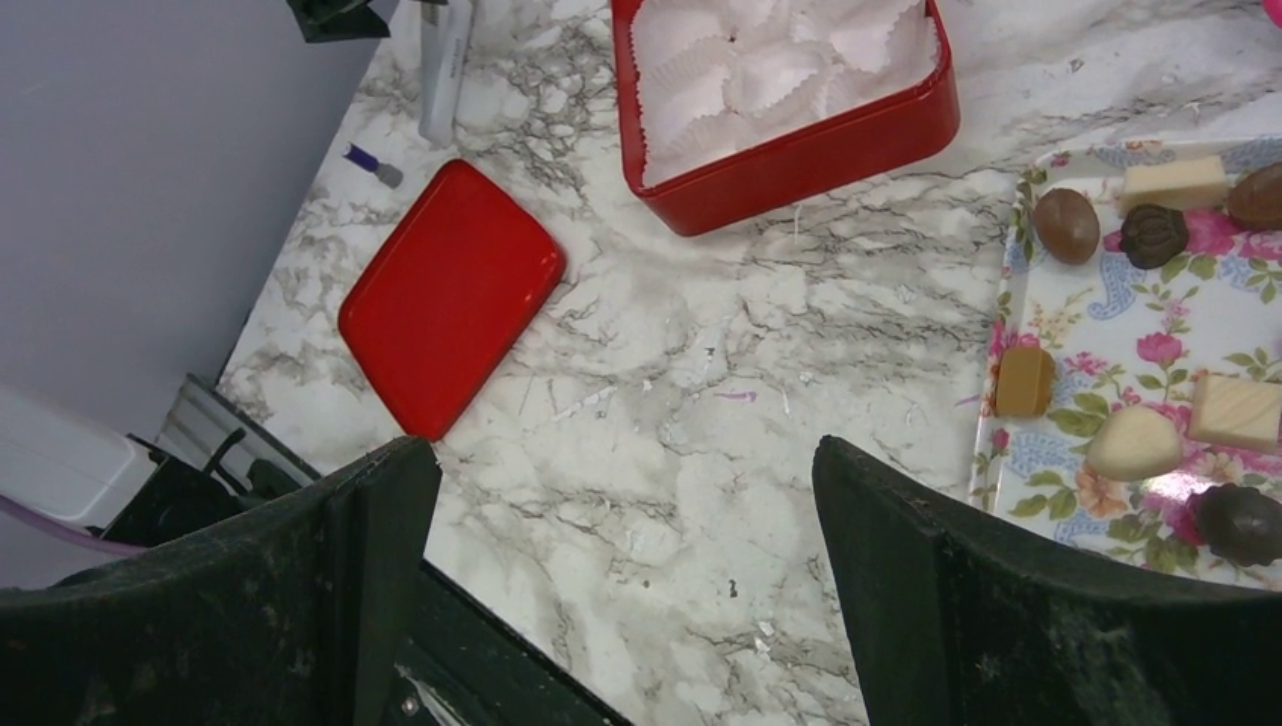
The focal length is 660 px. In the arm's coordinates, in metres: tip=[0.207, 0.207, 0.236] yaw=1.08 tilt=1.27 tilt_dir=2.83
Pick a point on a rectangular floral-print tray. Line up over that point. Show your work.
Rectangular floral-print tray: pixel (1137, 328)
Going straight down, the gripper lands at: (851, 536)
Error right in the image ≈ 0.136 m
Error up in the image ≈ 0.082 m
Image right, in the arm's axes = (cos(yaw), sin(yaw)) = (cos(1.08), sin(1.08)) = (0.471, 0.882)
Image up, in the arm's axes = (-sin(yaw), cos(yaw)) = (-0.882, 0.471)
Move = error right × image right + error up × image up = 0.136 × (0.471, 0.882) + 0.082 × (-0.882, 0.471) = (-0.008, 0.159) m
New position = tip + move = (0.207, 0.207) + (-0.008, 0.159) = (0.199, 0.366) m
Distance to move = √((-0.008)² + 0.159²) = 0.159 m
Lined up before the move (within 0.02 m)? 0.159 ≥ 0.02, so no
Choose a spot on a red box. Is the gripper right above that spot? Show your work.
Red box: pixel (897, 129)
Going straight down, the gripper lands at: (851, 536)
Error right in the image ≈ 0.055 m
Error up in the image ≈ 0.199 m
Image right, in the arm's axes = (cos(yaw), sin(yaw)) = (cos(1.08), sin(1.08)) = (0.471, 0.882)
Image up, in the arm's axes = (-sin(yaw), cos(yaw)) = (-0.882, 0.471)
Move = error right × image right + error up × image up = 0.055 × (0.471, 0.882) + 0.199 × (-0.882, 0.471) = (-0.150, 0.142) m
New position = tip + move = (0.207, 0.207) + (-0.150, 0.142) = (0.057, 0.349) m
Distance to move = √((-0.150)² + 0.142²) = 0.207 m
Lined up (within 0.02 m)? 0.207 ≥ 0.02, so no
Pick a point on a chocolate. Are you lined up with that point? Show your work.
Chocolate: pixel (1155, 230)
Going straight down, the gripper lands at: (851, 536)
Error right in the image ≈ 0.151 m
Error up in the image ≈ 0.121 m
Image right, in the arm's axes = (cos(yaw), sin(yaw)) = (cos(1.08), sin(1.08)) = (0.471, 0.882)
Image up, in the arm's axes = (-sin(yaw), cos(yaw)) = (-0.882, 0.471)
Move = error right × image right + error up × image up = 0.151 × (0.471, 0.882) + 0.121 × (-0.882, 0.471) = (-0.036, 0.190) m
New position = tip + move = (0.207, 0.207) + (-0.036, 0.190) = (0.171, 0.397) m
Distance to move = √((-0.036)² + 0.190²) = 0.193 m
Lined up (within 0.02 m)? 0.193 ≥ 0.02, so no
